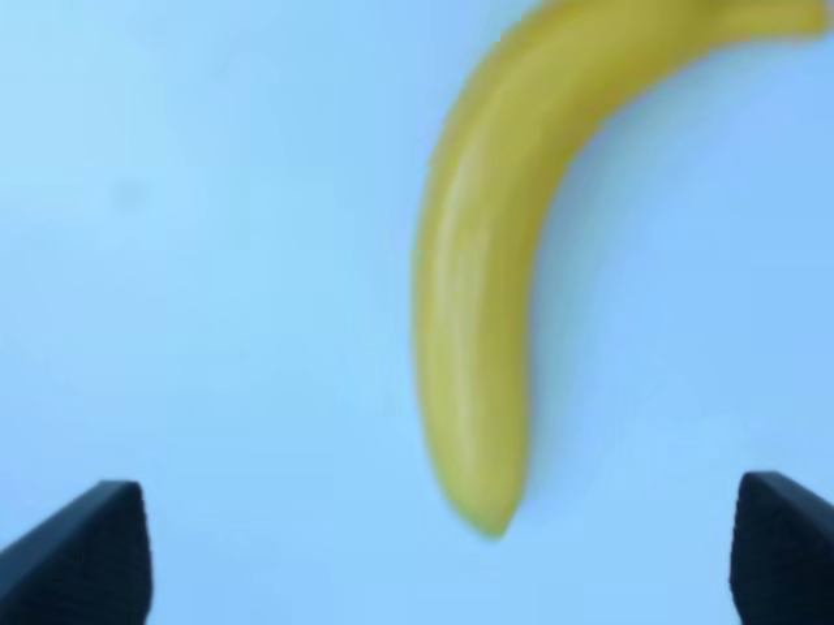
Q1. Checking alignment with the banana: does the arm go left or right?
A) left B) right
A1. B) right

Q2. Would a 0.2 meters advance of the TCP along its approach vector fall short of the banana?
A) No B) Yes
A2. A) No

